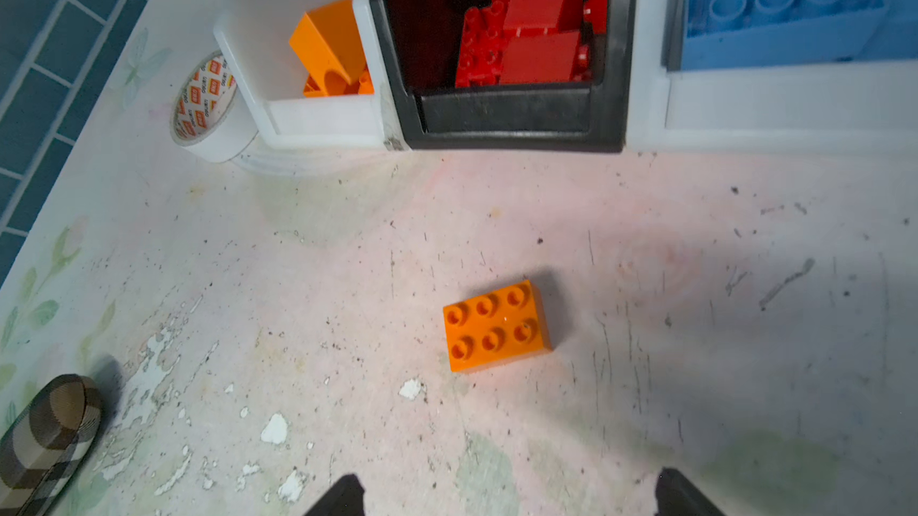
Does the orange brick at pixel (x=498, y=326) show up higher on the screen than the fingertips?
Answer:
Yes
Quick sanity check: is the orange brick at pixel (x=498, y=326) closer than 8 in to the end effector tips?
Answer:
Yes
